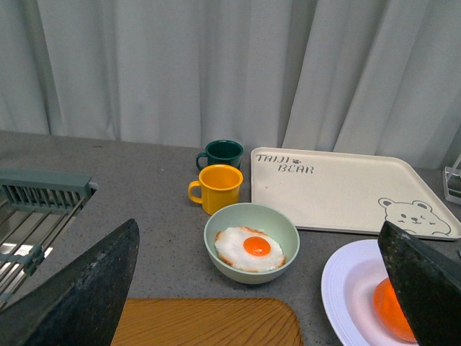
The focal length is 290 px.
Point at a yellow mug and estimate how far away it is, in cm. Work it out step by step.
Pixel: (220, 182)
Edge pixels: (202, 206), (234, 168)
Size in the image = sqrt((234 - 202)^2 + (206 - 168)^2) = 50 px
Real size ≈ 9.2 cm
Distance from the camera = focal length * real size / size in the image = 290 * 9.2 / 50 = 53.4 cm
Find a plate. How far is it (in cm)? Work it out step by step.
Pixel: (341, 192)
Edge pixels: (251, 186), (440, 200)
Size in the image = sqrt((440 - 251)^2 + (200 - 186)^2) = 190 px
Real size ≈ 38.9 cm
Distance from the camera = focal length * real size / size in the image = 290 * 38.9 / 190 = 59.4 cm
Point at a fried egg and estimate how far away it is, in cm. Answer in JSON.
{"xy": [247, 249], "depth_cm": 42.5}
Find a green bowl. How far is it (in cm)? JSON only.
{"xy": [258, 216], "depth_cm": 46.5}
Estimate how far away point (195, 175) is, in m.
0.638
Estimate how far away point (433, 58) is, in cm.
57.2
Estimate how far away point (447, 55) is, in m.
0.564
